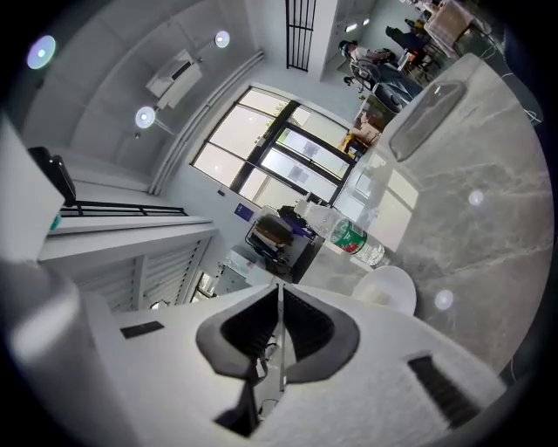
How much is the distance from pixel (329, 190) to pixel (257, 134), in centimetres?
284 cm
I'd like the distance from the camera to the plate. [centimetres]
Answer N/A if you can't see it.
20 cm
